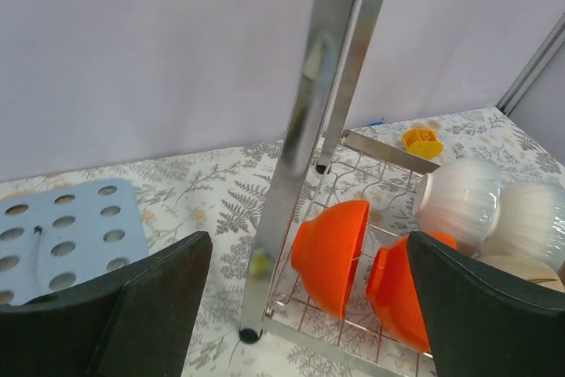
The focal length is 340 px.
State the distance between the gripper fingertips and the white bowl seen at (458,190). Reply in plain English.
The gap from the gripper tips to the white bowl seen at (458,190) is around 242 mm.
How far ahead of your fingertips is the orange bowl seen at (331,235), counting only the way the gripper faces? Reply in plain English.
Projected onto the approach axis, the distance from the fingertips to the orange bowl seen at (331,235) comes to 72 mm.
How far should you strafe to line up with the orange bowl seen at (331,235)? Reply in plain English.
The side-to-side move that centers the gripper on the orange bowl seen at (331,235) is 15 mm to the right.
